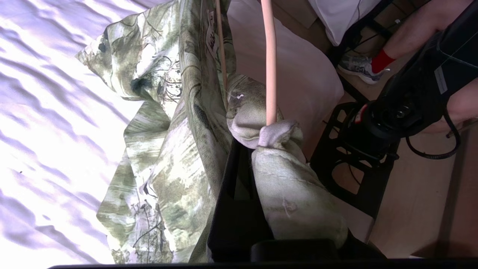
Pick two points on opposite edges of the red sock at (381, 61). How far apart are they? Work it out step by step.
Actual size ≈ 11.6 cm
Edges: (372, 71), (387, 55)
Apparent size = sqrt((387 - 372)^2 + (71 - 55)^2) = 22 px
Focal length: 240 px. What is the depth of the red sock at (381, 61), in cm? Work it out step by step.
Distance = focal length * actual size / apparent size = 240 * 11.6 / 22 = 126.5 cm
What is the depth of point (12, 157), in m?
0.36
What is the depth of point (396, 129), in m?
0.40
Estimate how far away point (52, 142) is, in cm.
37.9
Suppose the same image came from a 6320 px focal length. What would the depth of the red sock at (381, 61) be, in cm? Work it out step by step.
Distance = focal length * actual size / apparent size = 6320 * 11.6 / 22 = 3332.4 cm
